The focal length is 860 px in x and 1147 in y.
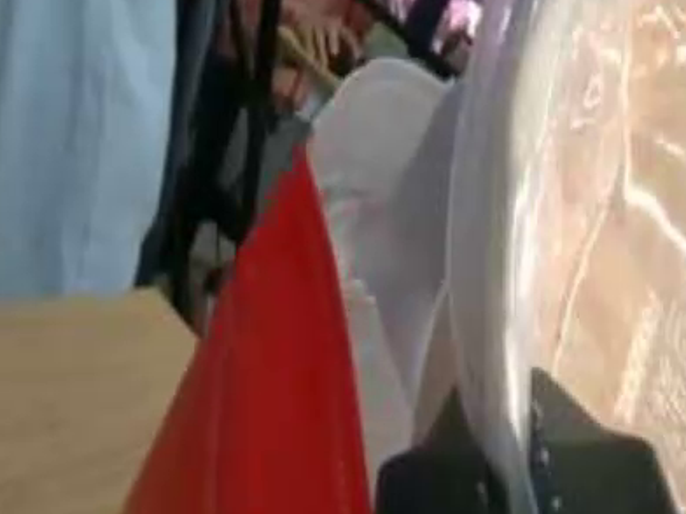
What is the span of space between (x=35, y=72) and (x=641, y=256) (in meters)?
0.728

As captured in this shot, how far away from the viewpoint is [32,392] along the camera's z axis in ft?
1.796

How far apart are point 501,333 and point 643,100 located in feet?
0.278

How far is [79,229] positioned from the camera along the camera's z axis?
87.8cm

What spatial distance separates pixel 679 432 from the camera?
0.611 ft

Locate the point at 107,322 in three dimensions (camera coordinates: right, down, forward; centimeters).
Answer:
(-17.2, 3.8, 64.9)

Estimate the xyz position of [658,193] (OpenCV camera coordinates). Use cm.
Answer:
(7.3, -1.1, 19.1)

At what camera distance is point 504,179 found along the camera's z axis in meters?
0.128

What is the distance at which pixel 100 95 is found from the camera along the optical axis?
0.838 meters

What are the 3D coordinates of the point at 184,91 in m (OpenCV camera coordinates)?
(-0.174, -0.136, 0.995)

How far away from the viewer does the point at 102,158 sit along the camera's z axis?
856 millimetres

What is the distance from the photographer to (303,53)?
1478 mm

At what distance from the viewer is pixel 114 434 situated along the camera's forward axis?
55.1cm

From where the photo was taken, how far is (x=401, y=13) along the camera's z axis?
56.51 inches
